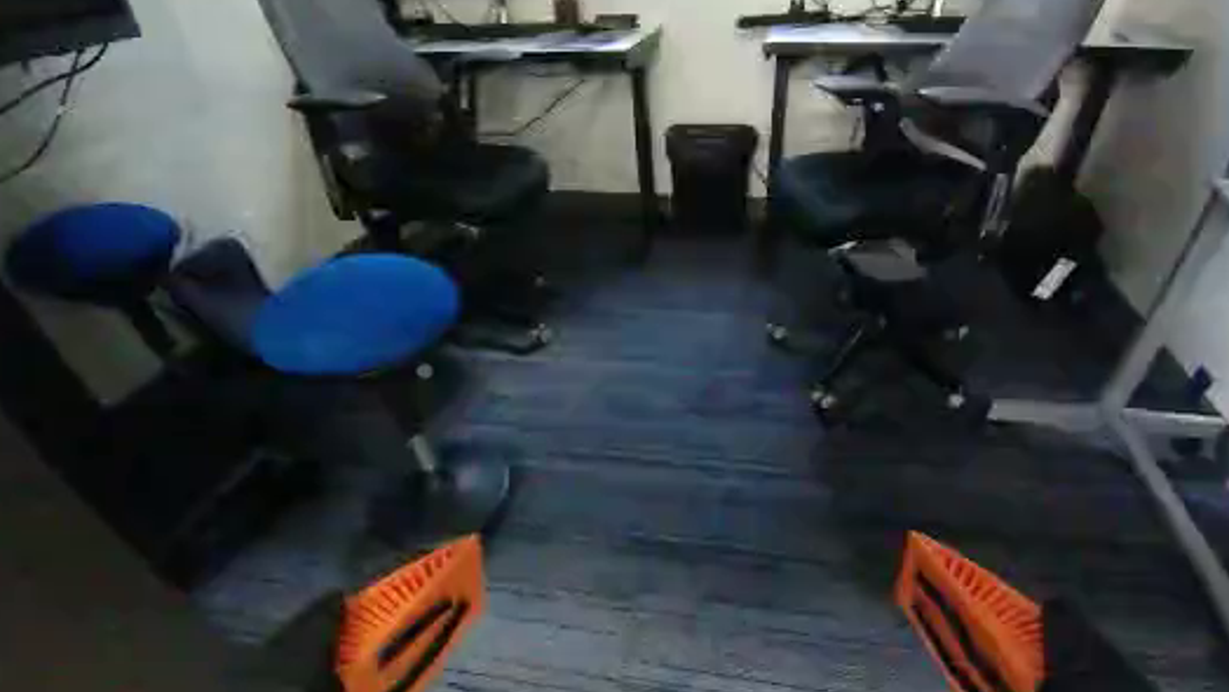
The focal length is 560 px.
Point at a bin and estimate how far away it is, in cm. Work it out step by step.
Pixel: (714, 174)
Endpoints: (671, 179), (749, 179)
Span in the image = 749 - 671 = 78 px
Real span ≈ 31.8 cm
Distance = focal length · real span / span in the image = 560 · 31.8 / 78 = 228.3 cm
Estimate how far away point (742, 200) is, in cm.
236.1
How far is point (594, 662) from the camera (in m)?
1.02
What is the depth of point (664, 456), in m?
1.41
